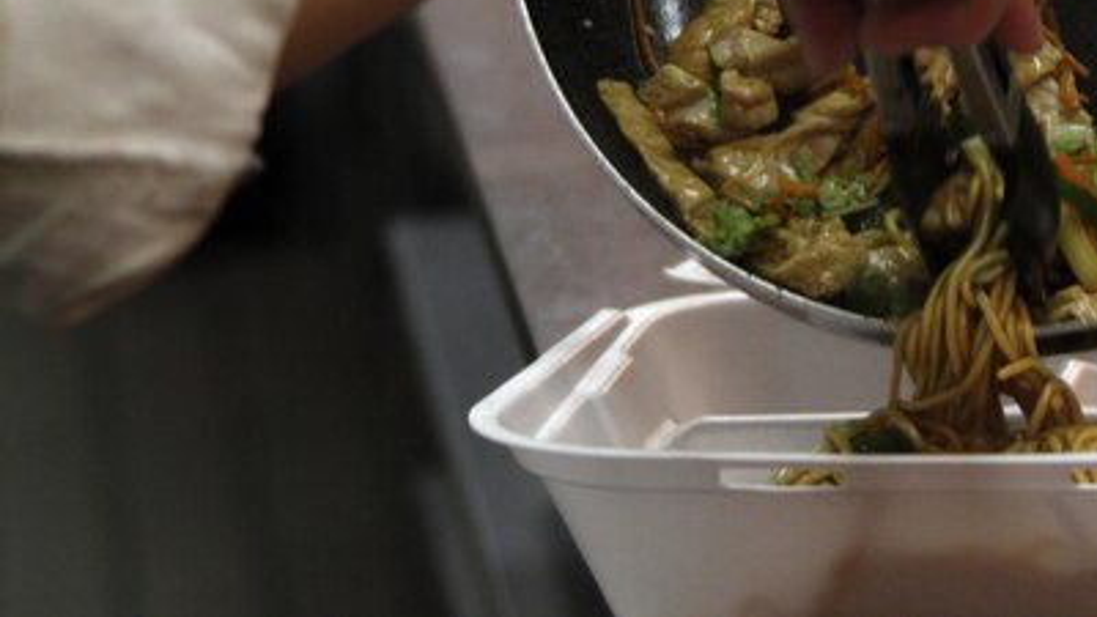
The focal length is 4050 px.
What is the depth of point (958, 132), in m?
0.914
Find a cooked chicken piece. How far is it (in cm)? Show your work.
Pixel: (788, 149)
Edge pixels: (717, 187), (870, 102)
Span in pixels = √((870 - 717)² + (187 - 102)²) = 175 px
Real span ≈ 4.1 cm
Depth = focal length · real span / span in pixels = 4050 · 4.1 / 175 = 94.9 cm
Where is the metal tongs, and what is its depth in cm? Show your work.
Pixel: (996, 132)
Edge pixels: (903, 56), (1043, 297)
Span in pixels = √((1043 - 903)² + (297 - 56)²) = 279 px
Real span ≈ 6.2 cm
Depth = focal length · real span / span in pixels = 4050 · 6.2 / 279 = 90.0 cm
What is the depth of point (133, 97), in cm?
72.0
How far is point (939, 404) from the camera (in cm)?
90.0
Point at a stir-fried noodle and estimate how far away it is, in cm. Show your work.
Pixel: (980, 363)
Edge pixels: (963, 146), (1002, 451)
Span in pixels = √((1002 - 963)² + (451 - 146)²) = 307 px
Real span ≈ 6.8 cm
Depth = focal length · real span / span in pixels = 4050 · 6.8 / 307 = 89.7 cm
